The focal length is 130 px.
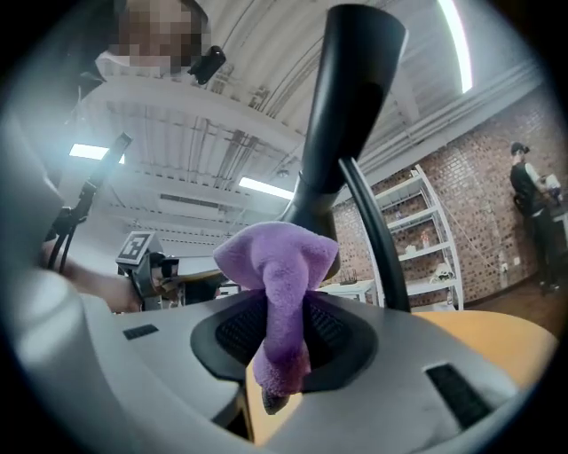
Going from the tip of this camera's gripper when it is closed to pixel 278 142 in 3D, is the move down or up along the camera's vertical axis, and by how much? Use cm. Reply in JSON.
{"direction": "up", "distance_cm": 110.0}

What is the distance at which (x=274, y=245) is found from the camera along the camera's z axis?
0.10 metres

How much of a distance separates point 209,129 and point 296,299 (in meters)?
2.24

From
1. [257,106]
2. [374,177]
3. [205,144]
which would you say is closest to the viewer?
[257,106]

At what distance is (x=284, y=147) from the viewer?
1.65m

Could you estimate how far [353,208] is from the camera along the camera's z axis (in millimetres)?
2445

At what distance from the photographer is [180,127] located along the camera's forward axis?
131.9 centimetres

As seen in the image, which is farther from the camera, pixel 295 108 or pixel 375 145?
pixel 375 145

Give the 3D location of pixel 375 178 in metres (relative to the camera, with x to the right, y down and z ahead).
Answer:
(1.640, -0.815, 2.075)

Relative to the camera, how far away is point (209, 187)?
2.58 metres

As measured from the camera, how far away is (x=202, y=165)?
204.7cm

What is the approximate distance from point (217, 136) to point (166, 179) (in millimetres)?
1485

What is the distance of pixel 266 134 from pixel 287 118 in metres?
0.45

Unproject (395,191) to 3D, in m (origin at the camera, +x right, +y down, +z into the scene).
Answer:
(1.409, -0.406, 1.397)

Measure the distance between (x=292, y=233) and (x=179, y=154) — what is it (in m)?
2.64

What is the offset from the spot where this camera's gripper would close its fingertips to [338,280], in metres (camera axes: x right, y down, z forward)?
(1.081, 1.094, 2.350)

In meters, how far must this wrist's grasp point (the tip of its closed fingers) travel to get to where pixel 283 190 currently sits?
2.10

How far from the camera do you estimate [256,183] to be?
6.222ft

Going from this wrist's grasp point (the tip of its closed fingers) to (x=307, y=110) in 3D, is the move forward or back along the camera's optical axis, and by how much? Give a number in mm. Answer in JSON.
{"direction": "forward", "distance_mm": 1340}

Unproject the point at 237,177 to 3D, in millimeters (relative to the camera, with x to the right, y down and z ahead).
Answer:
(-950, -916, 2498)

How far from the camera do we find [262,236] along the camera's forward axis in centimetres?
10.1

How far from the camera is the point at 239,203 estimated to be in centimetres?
293.1

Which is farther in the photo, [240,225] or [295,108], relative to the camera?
[240,225]

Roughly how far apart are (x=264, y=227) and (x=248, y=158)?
93.73 inches

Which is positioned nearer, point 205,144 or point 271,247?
point 271,247

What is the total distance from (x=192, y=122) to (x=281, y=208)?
2787mm

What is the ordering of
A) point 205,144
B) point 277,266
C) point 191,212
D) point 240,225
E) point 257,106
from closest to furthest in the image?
point 277,266
point 257,106
point 205,144
point 191,212
point 240,225
